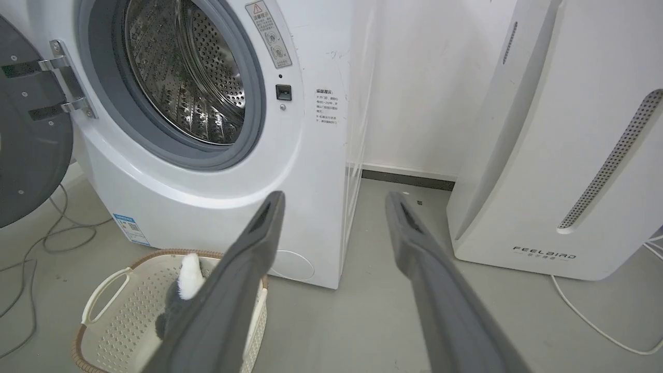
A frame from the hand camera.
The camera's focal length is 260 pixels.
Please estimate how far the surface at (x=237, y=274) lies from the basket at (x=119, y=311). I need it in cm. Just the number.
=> 60.4
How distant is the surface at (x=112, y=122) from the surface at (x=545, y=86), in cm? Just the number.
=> 78.0
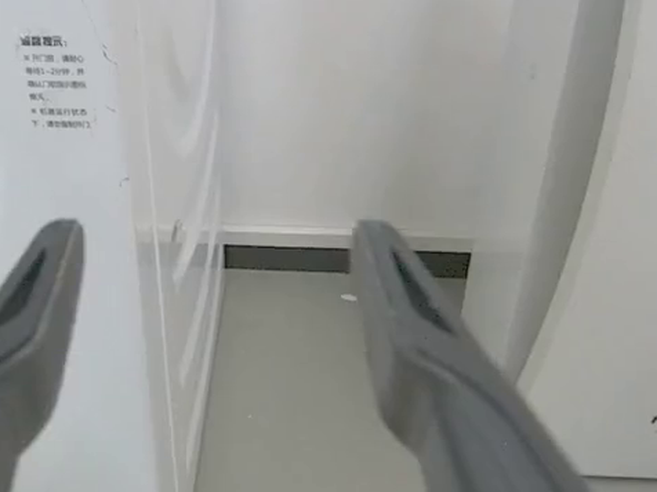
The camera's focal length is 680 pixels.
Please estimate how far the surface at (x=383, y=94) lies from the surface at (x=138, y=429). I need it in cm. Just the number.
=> 56.0
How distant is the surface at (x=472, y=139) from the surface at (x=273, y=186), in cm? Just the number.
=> 26.1
